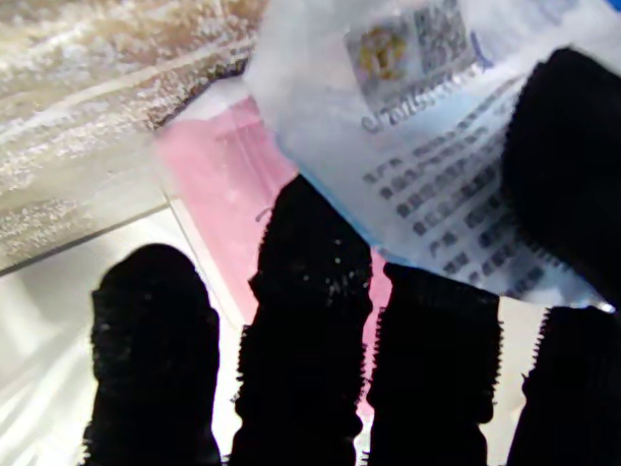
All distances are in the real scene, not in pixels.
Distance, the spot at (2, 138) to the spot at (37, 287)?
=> 18.9 inches
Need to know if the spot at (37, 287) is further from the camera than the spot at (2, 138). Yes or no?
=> Yes
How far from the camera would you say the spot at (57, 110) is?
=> 4.9 inches
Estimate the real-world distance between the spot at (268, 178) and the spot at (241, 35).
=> 1.5 inches
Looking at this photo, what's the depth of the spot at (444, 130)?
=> 3.3 inches
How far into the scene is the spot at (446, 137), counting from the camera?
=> 3.3 inches
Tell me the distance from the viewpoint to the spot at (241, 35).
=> 4.9 inches
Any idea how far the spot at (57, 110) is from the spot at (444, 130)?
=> 3.3 inches
